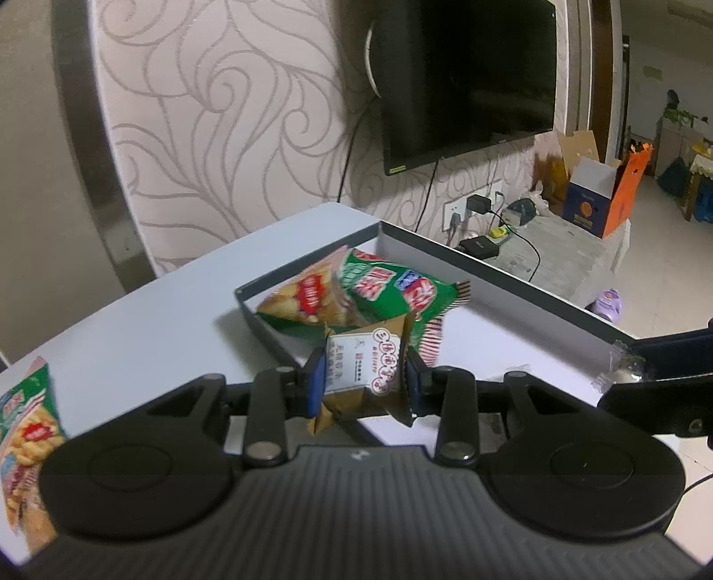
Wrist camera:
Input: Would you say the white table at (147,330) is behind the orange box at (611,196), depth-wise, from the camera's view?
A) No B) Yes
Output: A) No
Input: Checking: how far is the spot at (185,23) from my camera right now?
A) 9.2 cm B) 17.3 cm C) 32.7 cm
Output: C) 32.7 cm
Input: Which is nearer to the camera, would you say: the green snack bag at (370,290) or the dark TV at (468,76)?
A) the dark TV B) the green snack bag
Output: B) the green snack bag
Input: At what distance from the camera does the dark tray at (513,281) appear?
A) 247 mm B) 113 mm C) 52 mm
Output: A) 247 mm
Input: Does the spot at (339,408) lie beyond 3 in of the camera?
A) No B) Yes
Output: B) Yes
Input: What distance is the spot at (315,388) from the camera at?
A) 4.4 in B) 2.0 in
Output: A) 4.4 in
